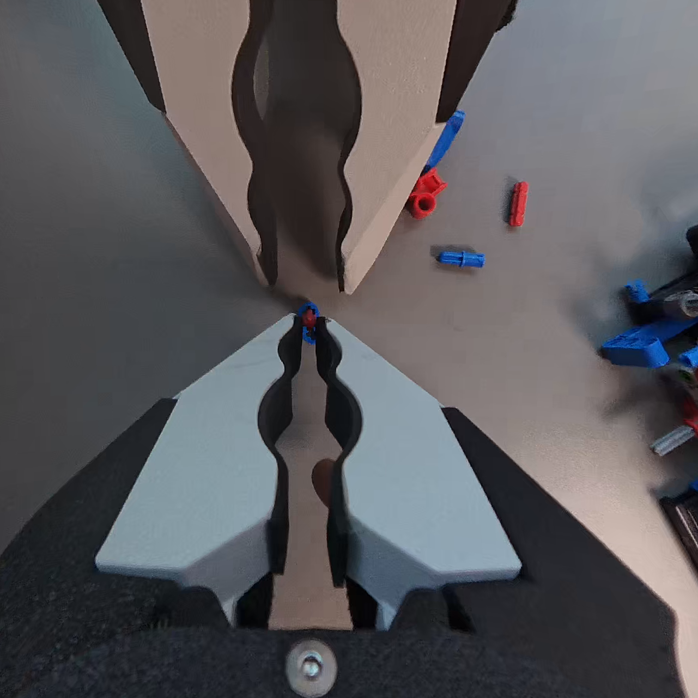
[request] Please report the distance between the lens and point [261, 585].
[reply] 16.6 centimetres
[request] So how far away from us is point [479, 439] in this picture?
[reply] 8.8 centimetres
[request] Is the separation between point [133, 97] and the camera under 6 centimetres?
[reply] No
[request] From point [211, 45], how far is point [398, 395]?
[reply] 9.1 centimetres
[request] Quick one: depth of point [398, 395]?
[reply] 9.9 centimetres
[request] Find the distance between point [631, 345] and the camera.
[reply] 16.0 centimetres
